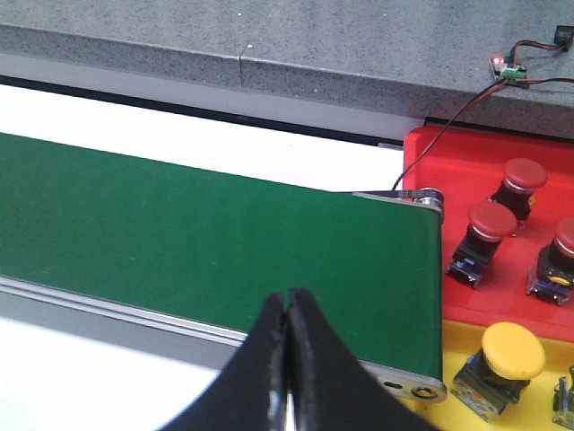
**Question:** Using the yellow button at pixel (513, 350) as the origin, is the red button at pixel (523, 172) up or down along the image's vertical axis?
**Answer:** Up

**Question:** From the yellow button at pixel (513, 350) to the yellow tray at pixel (533, 413): what is the 3D move in camera-relative left/right, up/down and forward/back? Roughly is fine.
**Answer:** Right: 4 cm / down: 6 cm / forward: 5 cm

**Question:** Judging by the image, which way, down or up, should the yellow button at pixel (513, 350) go to reach the red tray at pixel (463, 165)?
**Answer:** Up

**Question:** Okay, so there's the yellow button at pixel (513, 350). Is the red tray at pixel (463, 165) farther from the camera than that, or closer?
**Answer:** Farther

**Question:** Which side of the image should the red tray at pixel (463, 165) move toward to become horizontally centred?
**Answer:** Left

**Question:** Quick check: is the yellow button at pixel (513, 350) less than 7.9 cm wide? Reply YES or NO.
**Answer:** YES

